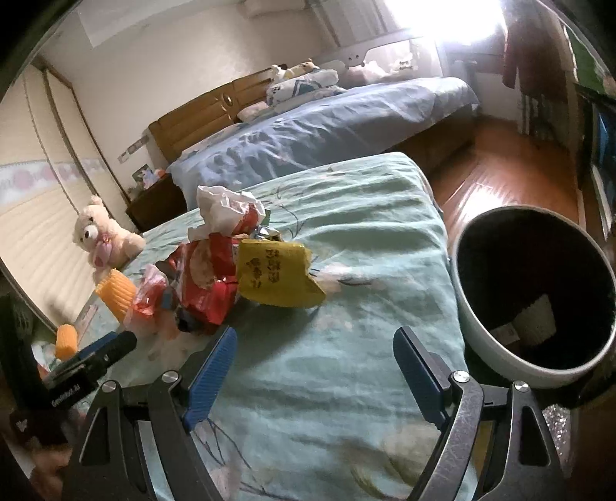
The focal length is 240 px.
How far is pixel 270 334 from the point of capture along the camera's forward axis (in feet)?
0.588

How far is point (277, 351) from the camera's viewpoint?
0.165 m

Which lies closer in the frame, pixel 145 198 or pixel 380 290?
pixel 380 290

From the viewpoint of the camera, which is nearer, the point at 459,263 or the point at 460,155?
the point at 459,263

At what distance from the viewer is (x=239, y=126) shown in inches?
77.62

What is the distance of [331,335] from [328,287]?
4.2cm

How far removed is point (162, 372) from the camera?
7.24 inches

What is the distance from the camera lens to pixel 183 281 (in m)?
0.187

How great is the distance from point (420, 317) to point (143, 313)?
0.270 meters

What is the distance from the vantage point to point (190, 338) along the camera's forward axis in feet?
0.677

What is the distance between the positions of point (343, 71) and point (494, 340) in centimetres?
253.3

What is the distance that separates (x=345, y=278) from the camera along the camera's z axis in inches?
7.45

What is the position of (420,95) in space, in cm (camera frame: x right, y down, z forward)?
(50.8, -79.8, 82.4)

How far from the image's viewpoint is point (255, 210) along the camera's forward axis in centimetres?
20.2

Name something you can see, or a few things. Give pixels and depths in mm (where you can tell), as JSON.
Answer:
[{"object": "yellow packet", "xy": [275, 274], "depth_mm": 166}, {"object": "white bin", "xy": [474, 308]}]

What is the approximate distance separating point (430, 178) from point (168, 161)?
2.367 m

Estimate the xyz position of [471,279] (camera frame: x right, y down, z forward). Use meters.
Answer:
(0.179, 0.016, 0.225)

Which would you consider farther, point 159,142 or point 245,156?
point 159,142
